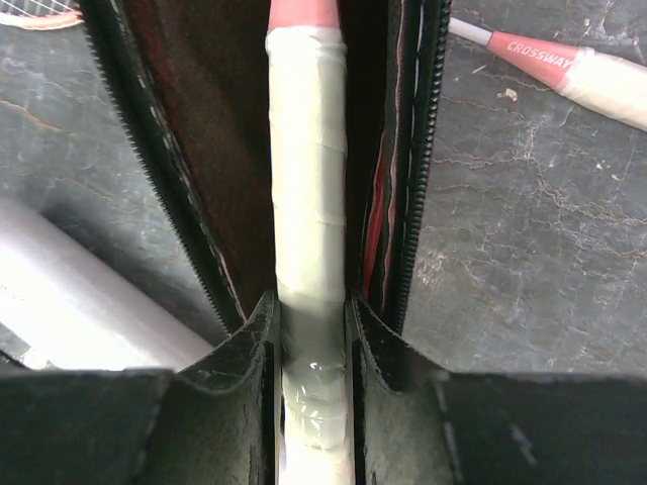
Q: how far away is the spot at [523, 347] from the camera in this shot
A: About 0.243m.
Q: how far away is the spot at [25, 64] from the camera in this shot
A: About 0.275m.
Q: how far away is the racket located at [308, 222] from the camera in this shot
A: About 0.124m.
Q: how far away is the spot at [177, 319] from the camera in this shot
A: About 0.263m.
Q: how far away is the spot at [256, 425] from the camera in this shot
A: About 0.074m.
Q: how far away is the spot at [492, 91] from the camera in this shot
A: About 0.226m.
